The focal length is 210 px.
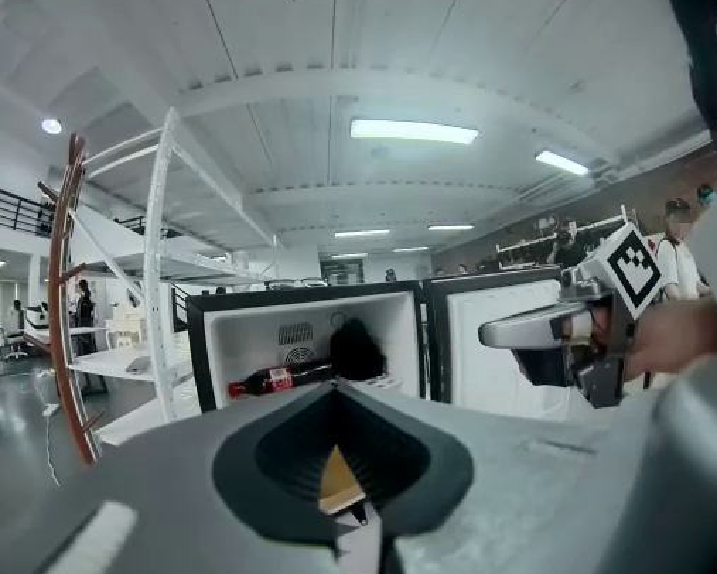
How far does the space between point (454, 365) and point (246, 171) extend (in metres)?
3.015

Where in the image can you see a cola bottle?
(279, 378)

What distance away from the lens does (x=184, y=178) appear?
74.6cm

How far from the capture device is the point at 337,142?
2.076 m

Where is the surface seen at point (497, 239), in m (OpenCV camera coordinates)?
(3.228, -1.056, 4.528)

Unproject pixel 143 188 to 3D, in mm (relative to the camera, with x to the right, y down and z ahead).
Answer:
(-1102, -512, 713)

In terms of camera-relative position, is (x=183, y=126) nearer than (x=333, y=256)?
Yes

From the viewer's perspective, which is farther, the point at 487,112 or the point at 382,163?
the point at 382,163

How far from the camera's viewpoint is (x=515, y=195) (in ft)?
12.145

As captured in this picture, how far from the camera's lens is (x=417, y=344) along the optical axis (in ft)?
1.449

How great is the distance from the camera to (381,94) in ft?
4.317

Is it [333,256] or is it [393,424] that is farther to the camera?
[333,256]

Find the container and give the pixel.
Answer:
(338, 482)

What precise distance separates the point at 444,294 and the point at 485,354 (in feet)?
0.552

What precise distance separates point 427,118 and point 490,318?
2282 millimetres

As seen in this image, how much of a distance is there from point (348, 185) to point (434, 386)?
325.6 cm

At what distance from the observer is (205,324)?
0.744ft

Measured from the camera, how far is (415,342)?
44.0cm

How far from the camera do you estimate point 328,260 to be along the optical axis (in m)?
4.902
